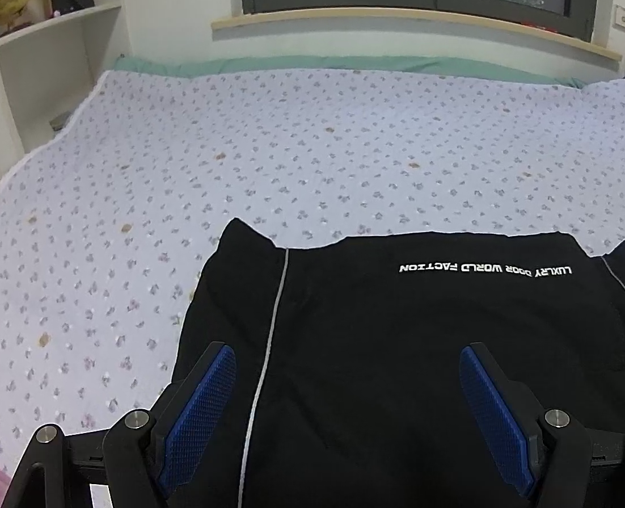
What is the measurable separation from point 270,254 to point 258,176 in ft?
0.874

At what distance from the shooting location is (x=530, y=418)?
67mm

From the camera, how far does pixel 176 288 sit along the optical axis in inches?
16.00

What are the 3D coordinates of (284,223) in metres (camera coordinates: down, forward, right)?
(-0.043, 0.489, -0.039)

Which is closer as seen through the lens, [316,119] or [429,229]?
[429,229]

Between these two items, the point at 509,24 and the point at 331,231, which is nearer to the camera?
the point at 331,231

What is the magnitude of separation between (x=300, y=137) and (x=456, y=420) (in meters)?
0.591

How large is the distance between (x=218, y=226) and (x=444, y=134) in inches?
19.42

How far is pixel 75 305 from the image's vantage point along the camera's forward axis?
1.309 feet

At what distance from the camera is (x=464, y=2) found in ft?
2.786

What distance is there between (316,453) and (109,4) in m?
1.319

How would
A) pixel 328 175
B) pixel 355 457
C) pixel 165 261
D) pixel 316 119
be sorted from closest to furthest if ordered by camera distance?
1. pixel 355 457
2. pixel 165 261
3. pixel 328 175
4. pixel 316 119

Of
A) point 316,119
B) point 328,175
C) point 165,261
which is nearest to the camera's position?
point 165,261

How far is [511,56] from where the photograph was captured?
842mm

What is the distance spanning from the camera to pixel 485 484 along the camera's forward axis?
165 millimetres

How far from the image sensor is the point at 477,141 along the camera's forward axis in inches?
25.40

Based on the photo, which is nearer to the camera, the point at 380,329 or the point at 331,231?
the point at 380,329

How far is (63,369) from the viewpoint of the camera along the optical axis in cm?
32.1

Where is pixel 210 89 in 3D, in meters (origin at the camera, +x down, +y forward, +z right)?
(-0.448, 0.866, -0.292)

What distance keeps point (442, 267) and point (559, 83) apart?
3.339 ft

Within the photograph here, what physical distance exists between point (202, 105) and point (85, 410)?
0.763 metres

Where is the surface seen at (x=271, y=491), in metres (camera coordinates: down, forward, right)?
(0.146, 0.181, -0.029)

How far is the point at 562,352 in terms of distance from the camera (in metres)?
0.223
